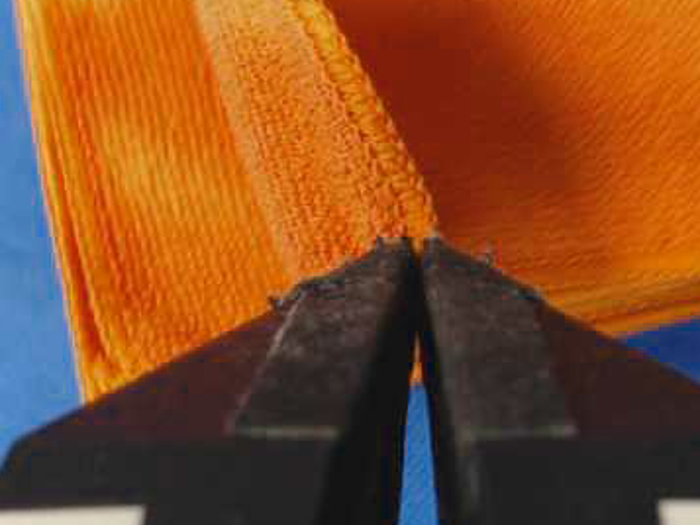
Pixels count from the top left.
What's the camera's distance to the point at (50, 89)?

Somewhere near 0.224 metres.

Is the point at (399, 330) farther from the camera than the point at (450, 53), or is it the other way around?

The point at (450, 53), it's more distant.

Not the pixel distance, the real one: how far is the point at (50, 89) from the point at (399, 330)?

Best guess: 0.116 metres.

